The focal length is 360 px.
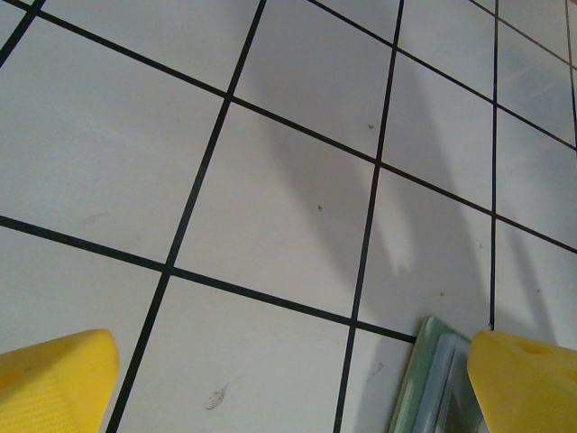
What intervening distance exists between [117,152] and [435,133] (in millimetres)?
207

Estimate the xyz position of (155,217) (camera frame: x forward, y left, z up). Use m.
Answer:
(0.167, 0.062, 0.000)

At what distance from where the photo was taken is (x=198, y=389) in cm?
15.5

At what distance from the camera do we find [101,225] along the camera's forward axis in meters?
0.16

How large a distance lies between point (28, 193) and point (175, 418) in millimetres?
114

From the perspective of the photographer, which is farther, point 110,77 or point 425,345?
point 425,345

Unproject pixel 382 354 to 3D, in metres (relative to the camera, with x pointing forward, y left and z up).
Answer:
(0.192, -0.052, -0.074)

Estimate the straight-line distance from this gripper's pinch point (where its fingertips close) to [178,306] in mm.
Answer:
84

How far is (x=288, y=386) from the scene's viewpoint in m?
0.17

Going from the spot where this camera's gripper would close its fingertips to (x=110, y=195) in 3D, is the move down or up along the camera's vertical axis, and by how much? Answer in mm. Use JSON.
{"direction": "up", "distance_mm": 45}

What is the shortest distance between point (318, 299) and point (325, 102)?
0.12m

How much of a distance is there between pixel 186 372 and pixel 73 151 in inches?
4.39

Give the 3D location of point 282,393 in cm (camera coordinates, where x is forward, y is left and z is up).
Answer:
(16.7, 0.2, -8.2)

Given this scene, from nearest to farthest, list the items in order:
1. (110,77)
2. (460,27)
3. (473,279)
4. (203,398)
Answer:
(203,398), (110,77), (473,279), (460,27)

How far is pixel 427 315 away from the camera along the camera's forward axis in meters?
0.21

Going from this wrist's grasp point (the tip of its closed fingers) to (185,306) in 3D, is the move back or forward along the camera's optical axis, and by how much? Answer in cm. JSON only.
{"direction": "forward", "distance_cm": 6.8}

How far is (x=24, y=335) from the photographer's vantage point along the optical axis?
0.450ft

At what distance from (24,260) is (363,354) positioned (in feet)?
0.54

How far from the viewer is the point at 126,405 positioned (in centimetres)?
14.3

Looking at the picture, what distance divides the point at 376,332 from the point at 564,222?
203 millimetres

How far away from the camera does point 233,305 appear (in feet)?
0.56

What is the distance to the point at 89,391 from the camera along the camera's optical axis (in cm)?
8.3

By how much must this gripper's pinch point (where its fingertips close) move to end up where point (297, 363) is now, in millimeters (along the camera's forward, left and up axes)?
(80, -4, -37)

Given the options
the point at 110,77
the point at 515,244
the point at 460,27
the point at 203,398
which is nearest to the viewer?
the point at 203,398

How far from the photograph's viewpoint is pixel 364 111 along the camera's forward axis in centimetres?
23.3

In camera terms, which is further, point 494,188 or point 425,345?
point 494,188
